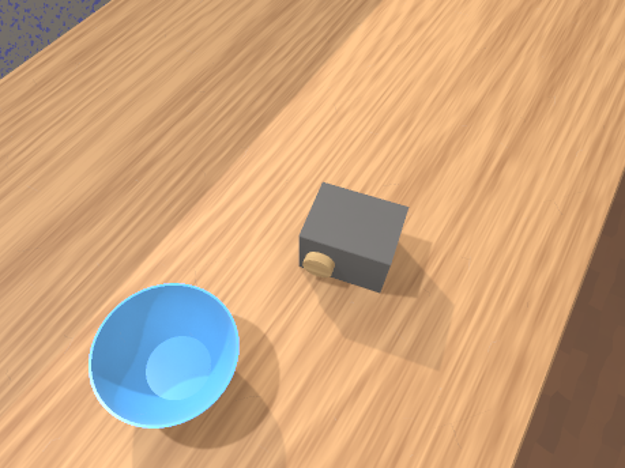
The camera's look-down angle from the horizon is 58°.
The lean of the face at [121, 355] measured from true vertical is 34°.
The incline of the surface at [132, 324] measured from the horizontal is 60°.
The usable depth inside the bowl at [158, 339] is 3.5 cm.
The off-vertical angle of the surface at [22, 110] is 90°.
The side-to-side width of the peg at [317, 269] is 2.1 cm.
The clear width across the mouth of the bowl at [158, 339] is 8.3 cm.
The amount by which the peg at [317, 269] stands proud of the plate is 0.7 cm.
